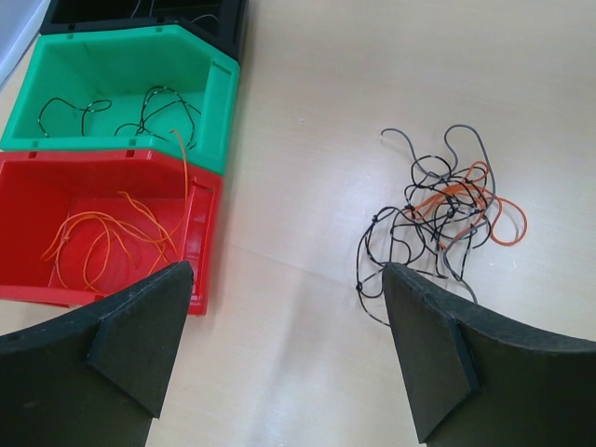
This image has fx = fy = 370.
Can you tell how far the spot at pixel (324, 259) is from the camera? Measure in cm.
31.2 centimeters
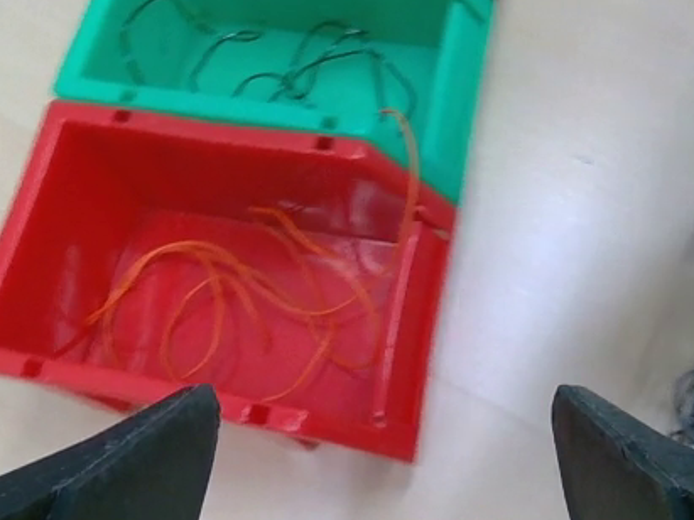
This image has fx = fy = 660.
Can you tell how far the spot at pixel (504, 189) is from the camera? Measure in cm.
34.4 centimeters
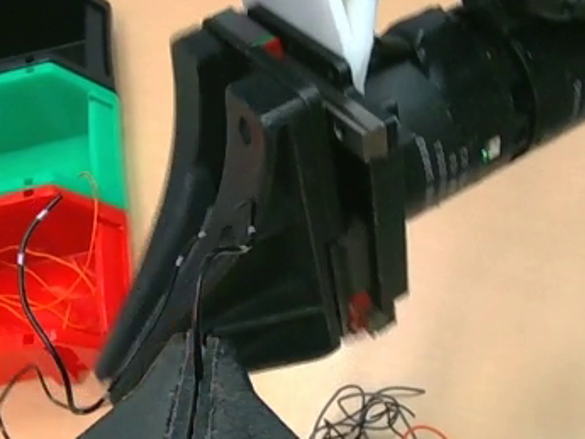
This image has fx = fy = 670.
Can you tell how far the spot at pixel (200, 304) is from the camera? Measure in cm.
19.4 centimeters
